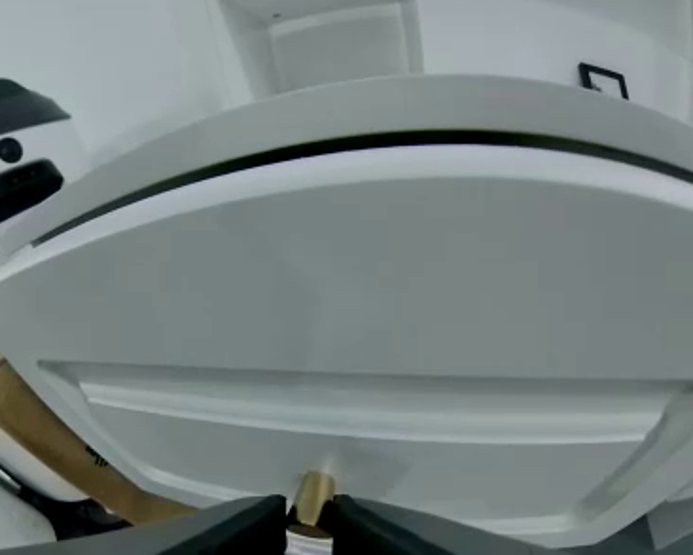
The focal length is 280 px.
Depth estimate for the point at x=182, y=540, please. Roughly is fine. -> About 2in
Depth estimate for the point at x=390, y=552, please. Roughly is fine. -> About 2in
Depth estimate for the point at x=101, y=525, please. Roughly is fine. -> About 15in
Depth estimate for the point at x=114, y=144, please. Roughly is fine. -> About 25in
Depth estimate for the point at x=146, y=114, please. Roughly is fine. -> About 26in
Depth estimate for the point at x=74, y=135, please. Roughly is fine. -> About 19in
